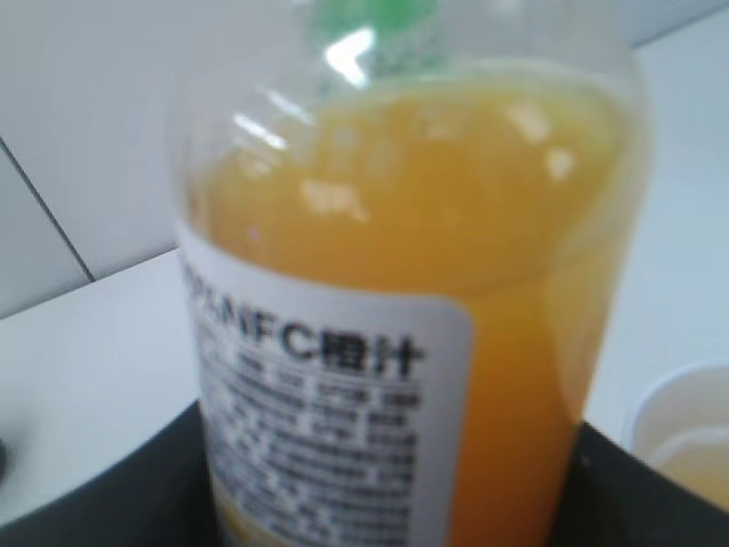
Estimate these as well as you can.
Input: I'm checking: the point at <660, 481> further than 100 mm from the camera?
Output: No.
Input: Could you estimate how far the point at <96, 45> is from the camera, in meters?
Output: 0.348 m.
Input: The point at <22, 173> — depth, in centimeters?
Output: 37.4 cm.
